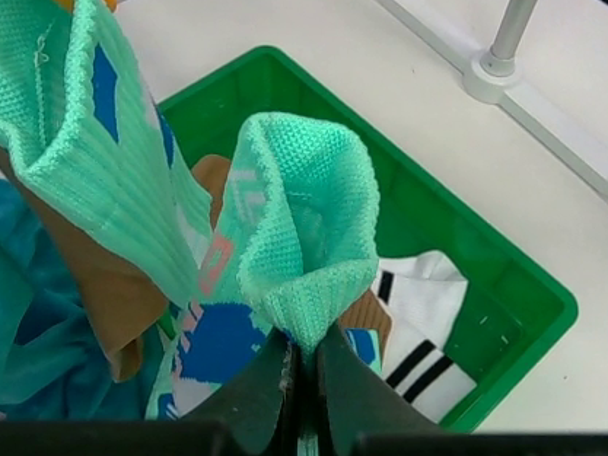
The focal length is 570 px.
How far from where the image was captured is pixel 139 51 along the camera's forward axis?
627 mm

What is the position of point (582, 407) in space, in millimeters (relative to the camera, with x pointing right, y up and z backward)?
(219, -141, -439)

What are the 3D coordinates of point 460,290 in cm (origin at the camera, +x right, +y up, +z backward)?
(12.8, -5.2, -46.6)

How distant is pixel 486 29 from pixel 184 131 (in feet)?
1.22

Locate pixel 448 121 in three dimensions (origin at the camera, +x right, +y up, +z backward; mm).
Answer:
(148, 109, -589)

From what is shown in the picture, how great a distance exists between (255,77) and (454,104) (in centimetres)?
20.9

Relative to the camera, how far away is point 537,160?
0.56 meters

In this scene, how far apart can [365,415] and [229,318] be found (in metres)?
0.09

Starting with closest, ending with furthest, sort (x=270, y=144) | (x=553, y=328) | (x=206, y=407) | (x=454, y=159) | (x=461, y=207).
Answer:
(x=206, y=407) < (x=270, y=144) < (x=553, y=328) < (x=461, y=207) < (x=454, y=159)

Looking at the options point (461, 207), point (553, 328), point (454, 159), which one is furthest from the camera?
point (454, 159)

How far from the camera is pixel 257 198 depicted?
0.14 m

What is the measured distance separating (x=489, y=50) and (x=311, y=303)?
0.55m

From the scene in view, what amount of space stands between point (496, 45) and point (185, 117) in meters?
0.31

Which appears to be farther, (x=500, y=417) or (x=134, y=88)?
(x=500, y=417)

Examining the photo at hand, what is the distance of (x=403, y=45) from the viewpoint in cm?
64.4

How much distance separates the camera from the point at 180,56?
0.63 meters

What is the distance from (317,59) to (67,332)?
0.39 metres

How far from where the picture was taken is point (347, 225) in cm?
14.5

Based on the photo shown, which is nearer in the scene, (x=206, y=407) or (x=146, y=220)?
(x=206, y=407)

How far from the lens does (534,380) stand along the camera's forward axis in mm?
449

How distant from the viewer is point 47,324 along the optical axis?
0.42 m

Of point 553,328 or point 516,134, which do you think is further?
point 516,134

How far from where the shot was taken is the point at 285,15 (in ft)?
2.18
